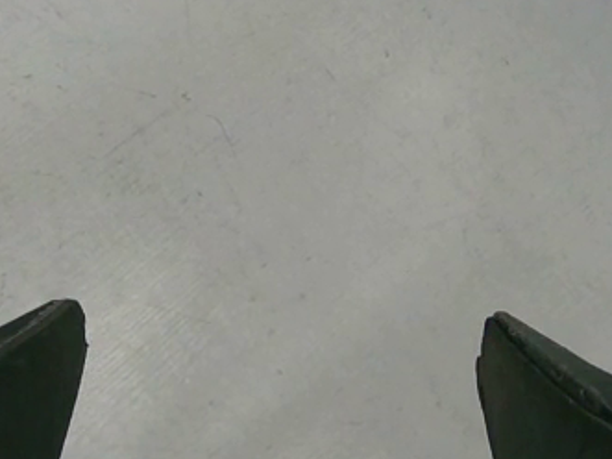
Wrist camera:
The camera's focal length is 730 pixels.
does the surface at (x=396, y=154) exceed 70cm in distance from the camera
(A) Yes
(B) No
B
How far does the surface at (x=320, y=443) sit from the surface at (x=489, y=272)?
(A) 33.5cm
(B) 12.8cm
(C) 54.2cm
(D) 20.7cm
B
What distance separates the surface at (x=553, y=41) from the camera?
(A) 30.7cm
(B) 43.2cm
B
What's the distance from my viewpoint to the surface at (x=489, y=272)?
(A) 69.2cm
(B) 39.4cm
B
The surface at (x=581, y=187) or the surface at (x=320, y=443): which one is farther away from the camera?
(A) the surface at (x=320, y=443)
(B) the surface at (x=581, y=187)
B
